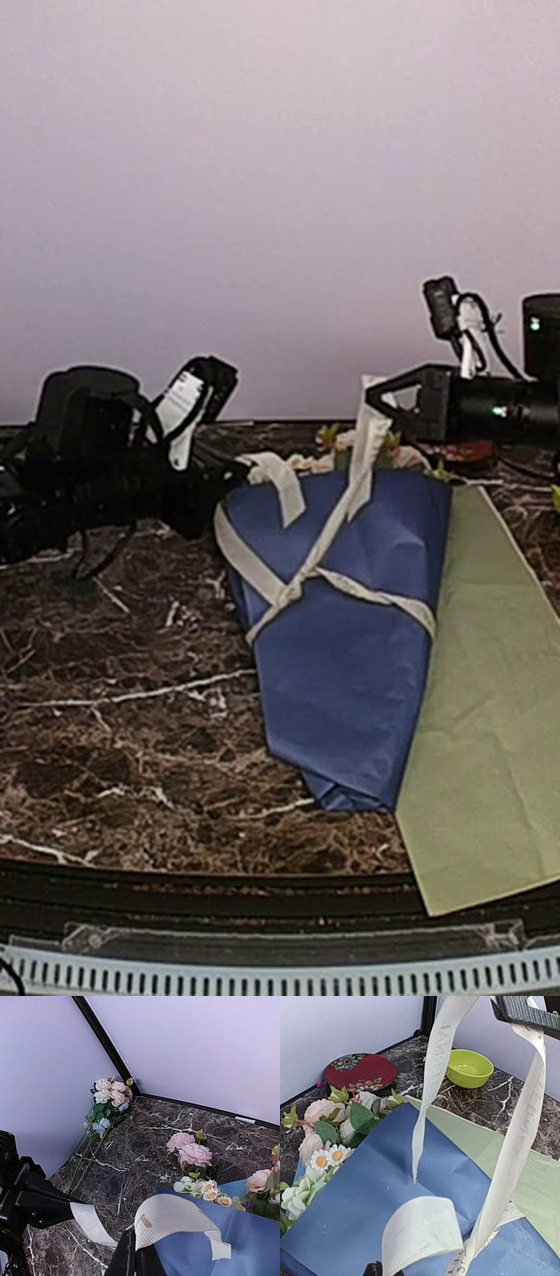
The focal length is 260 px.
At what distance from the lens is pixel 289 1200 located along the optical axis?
0.691 ft

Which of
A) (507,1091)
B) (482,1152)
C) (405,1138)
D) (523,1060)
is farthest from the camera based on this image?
(523,1060)

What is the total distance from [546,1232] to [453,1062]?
407 mm

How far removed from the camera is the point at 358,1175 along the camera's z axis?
250 millimetres

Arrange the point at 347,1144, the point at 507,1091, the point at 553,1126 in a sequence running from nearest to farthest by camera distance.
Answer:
the point at 347,1144
the point at 553,1126
the point at 507,1091

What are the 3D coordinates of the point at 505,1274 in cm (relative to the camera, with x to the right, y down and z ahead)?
(10.2, 15.4, 25.3)

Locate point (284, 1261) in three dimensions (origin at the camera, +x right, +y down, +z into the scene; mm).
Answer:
(-140, 137, 224)

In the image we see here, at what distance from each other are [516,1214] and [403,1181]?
0.143 metres

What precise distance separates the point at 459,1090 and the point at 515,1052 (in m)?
0.251

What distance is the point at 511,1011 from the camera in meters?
0.119

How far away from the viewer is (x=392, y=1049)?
0.651m

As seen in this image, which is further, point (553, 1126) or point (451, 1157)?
point (553, 1126)

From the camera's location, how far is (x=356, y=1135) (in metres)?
0.362

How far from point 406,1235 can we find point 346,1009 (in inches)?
21.29

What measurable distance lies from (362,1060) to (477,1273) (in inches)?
19.87

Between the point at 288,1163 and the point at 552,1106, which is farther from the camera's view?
the point at 552,1106

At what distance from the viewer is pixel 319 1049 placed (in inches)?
19.83

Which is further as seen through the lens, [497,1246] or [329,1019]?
[329,1019]

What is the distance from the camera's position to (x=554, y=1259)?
0.879ft

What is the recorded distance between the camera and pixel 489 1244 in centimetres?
26.6

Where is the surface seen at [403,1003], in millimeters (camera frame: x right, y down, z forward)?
(-36, -365, 649)

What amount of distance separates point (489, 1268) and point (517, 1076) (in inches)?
22.83

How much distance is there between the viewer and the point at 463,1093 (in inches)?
21.63
